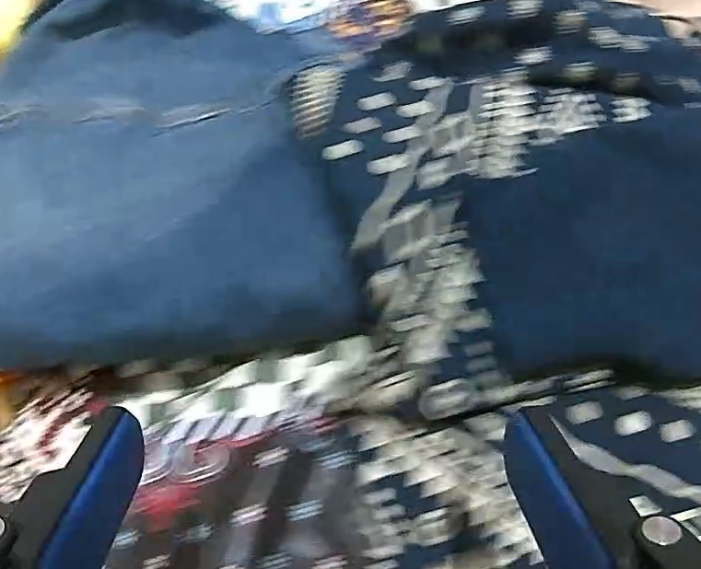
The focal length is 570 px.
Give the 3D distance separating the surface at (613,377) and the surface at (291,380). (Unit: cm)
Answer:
Around 12.5 centimeters.
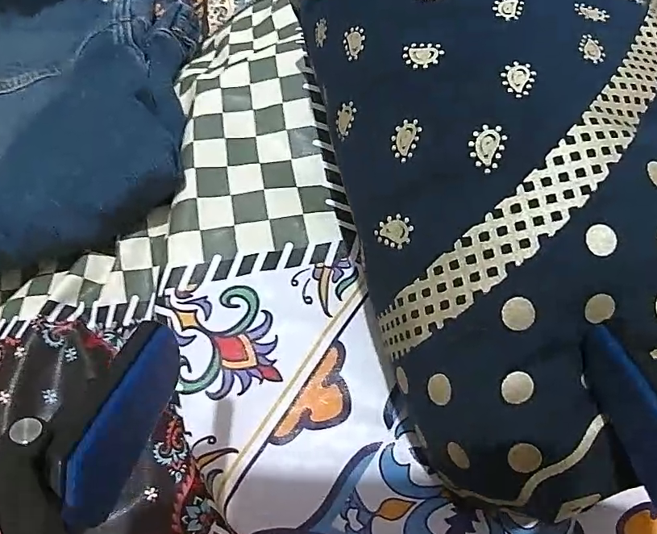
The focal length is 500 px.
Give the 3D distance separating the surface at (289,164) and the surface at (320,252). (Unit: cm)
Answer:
Around 4.4 centimeters.
